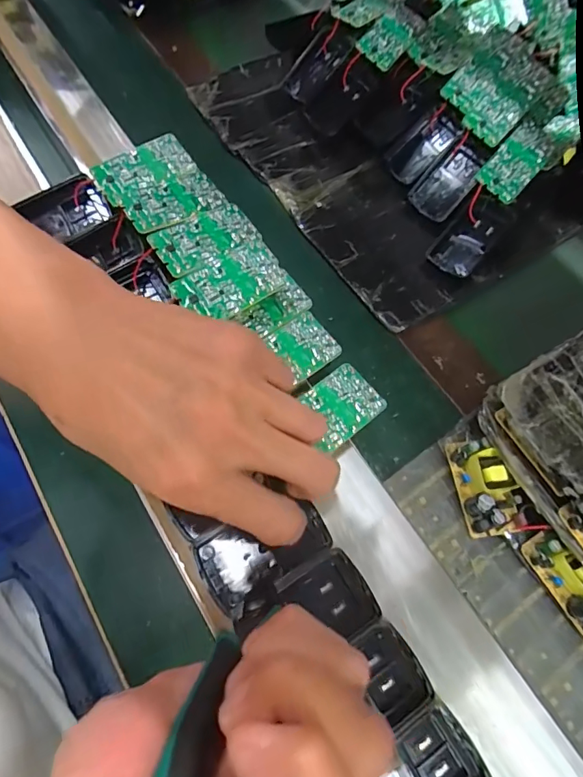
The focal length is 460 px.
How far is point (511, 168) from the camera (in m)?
0.38
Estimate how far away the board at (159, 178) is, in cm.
29.8
